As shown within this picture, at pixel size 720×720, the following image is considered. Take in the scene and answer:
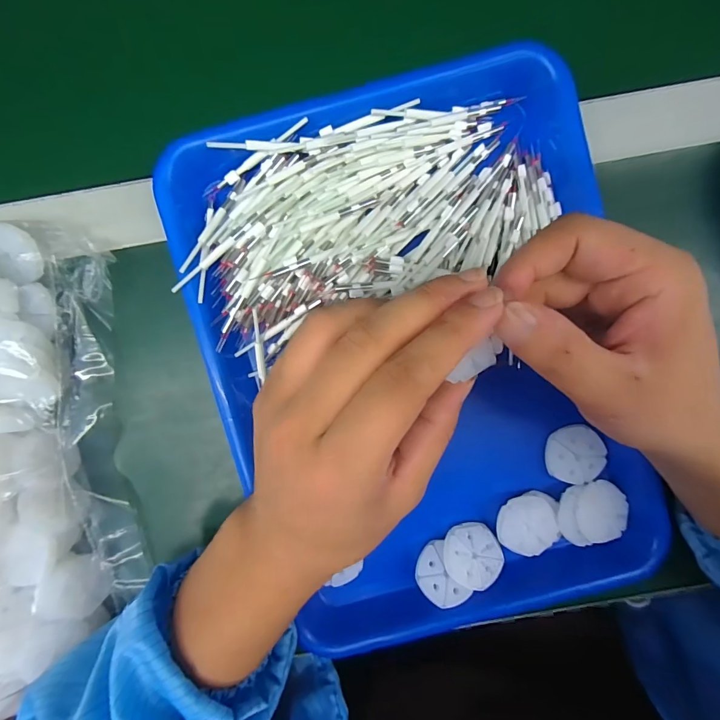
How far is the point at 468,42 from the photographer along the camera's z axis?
663 mm

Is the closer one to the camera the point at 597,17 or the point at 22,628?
the point at 22,628

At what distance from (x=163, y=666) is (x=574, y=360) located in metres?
0.235

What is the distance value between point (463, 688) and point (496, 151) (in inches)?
14.63

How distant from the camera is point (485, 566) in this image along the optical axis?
0.839ft

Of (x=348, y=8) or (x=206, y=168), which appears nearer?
(x=206, y=168)

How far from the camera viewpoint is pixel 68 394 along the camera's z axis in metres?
0.249

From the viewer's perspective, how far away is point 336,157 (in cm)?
23.4

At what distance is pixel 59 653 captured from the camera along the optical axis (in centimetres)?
24.4

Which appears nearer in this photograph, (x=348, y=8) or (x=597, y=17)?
(x=597, y=17)

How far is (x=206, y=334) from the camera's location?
23.5 cm

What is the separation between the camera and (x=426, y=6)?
0.657 m

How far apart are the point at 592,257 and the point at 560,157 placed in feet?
0.375

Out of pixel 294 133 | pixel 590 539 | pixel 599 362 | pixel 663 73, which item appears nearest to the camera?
pixel 599 362

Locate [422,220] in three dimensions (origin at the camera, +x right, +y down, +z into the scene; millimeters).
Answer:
(38, -84, 242)

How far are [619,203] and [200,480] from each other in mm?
351

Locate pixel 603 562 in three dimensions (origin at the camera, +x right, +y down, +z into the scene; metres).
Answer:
(0.158, 0.132, 0.258)

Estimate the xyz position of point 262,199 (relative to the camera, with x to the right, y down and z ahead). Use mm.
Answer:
(-57, -94, 232)

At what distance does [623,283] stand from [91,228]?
305 mm

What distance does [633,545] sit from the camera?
254 millimetres

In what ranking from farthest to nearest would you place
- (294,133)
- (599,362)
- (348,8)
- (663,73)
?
(348,8) → (663,73) → (294,133) → (599,362)

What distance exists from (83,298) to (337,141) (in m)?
0.186

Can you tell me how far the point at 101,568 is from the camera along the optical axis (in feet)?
0.851
